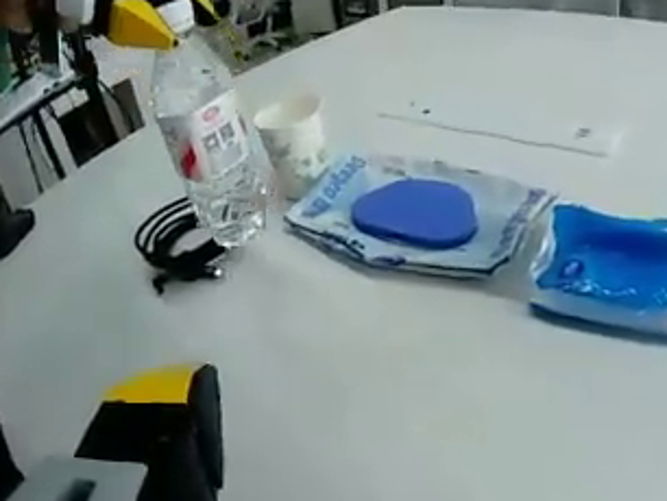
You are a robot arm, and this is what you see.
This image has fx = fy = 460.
Question: Distance between the spot at pixel <413, 299> and the spot at pixel <131, 314> please
Use cm. Round it. Say it as you would aloud.
Answer: Twenty-six centimetres.

Question: closer to camera: the paper cup seen at <293, 140> or the spot at pixel <413, 299>?
Answer: The spot at pixel <413, 299>.

Question: Depth of the spot at pixel <166, 362> from the viewer in cm? Round it. Say it as you would aloud.
Answer: Thirty-five centimetres.

Question: Which one is more distant from the lens: the spot at pixel <94, 321> or the spot at pixel <162, 27>?
Answer: The spot at pixel <94, 321>.

Question: The spot at pixel <314, 249> — depth in cm? Round it. Say it as you would aloud.
Answer: Forty-one centimetres.

Question: I want to know how far the spot at pixel <131, 314> is from the camera. Use cm. Round it. Say it as you would aloud.
Answer: Forty-one centimetres.

Question: In this picture, how far from the camera is the spot at pixel <205, 319> in cm? Round it. Say it as you would aloud.
Answer: Thirty-eight centimetres.

